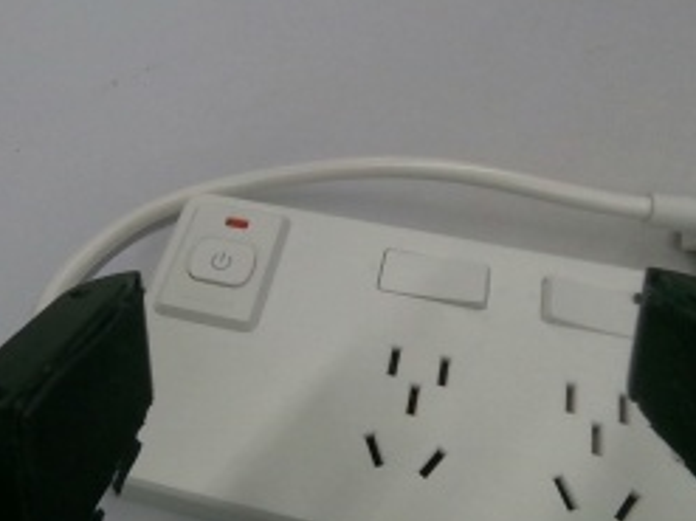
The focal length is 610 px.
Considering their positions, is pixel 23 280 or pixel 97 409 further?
pixel 23 280

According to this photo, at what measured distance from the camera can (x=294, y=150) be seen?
226 millimetres

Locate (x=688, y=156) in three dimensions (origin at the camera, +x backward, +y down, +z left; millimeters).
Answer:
(-227, -38, -124)

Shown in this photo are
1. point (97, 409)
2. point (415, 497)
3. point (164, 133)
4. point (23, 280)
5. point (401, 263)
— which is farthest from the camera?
point (164, 133)

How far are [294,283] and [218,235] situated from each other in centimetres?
2.7

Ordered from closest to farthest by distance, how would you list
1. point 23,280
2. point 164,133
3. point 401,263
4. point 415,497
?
point 415,497, point 401,263, point 23,280, point 164,133

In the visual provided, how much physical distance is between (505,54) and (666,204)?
3.99 inches

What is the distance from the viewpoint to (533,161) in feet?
0.737

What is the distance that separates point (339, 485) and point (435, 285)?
5.9 centimetres

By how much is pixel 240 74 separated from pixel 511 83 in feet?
0.356

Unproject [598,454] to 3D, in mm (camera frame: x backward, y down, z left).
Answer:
(-145, 46, -59)

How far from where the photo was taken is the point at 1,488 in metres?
0.063

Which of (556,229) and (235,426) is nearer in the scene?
(235,426)

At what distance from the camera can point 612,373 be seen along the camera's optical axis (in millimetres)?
156

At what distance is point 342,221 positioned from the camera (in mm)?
180

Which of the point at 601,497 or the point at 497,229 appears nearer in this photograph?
the point at 601,497

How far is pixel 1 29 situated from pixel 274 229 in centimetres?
18.2

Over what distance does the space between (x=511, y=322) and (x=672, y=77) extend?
15.1 centimetres

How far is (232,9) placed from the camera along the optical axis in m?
0.269

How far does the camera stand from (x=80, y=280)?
0.193 metres

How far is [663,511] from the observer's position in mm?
139

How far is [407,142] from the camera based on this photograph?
0.229 metres

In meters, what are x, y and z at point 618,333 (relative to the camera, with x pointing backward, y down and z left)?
(-0.162, 0.019, -0.070)
